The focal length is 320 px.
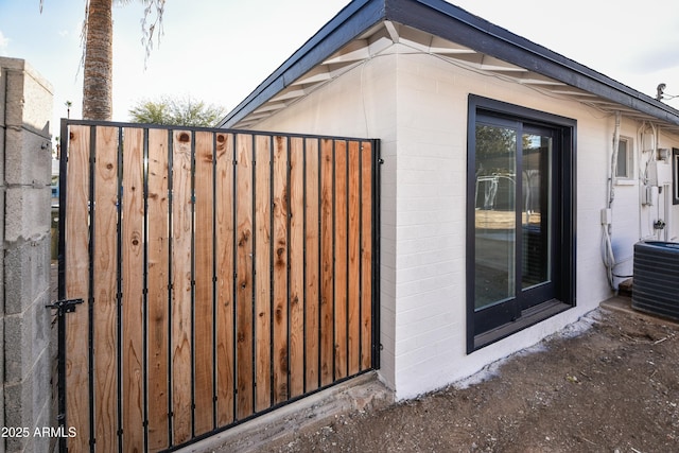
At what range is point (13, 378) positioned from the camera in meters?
1.24

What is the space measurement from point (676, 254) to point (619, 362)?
171cm

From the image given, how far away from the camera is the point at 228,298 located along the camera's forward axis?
1.93 meters

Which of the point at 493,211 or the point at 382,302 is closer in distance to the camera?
the point at 382,302

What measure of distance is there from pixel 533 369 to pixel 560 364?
0.32 m

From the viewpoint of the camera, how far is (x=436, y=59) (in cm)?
243

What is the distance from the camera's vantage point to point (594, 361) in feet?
9.87

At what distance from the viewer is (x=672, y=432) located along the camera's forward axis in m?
2.10

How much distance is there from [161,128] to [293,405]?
6.31 feet

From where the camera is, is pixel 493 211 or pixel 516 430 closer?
pixel 516 430

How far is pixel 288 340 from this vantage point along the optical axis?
214cm

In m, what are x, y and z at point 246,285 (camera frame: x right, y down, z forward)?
(-0.58, 0.37, 1.99)

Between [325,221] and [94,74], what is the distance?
19.7ft

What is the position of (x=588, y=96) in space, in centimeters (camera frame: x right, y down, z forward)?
(268, -140, 342)

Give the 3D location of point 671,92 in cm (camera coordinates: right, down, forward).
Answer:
(826, -333, 791)

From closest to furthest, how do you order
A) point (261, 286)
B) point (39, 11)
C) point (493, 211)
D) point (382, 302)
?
point (261, 286)
point (382, 302)
point (493, 211)
point (39, 11)

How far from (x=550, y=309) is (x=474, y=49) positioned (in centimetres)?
298

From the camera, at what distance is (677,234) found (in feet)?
20.8

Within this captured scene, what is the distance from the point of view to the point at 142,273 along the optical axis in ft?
5.60

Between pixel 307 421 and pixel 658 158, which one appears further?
pixel 658 158

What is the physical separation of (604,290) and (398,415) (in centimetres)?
381

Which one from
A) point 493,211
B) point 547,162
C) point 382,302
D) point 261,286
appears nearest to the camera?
point 261,286

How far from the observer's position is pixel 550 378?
2740 millimetres
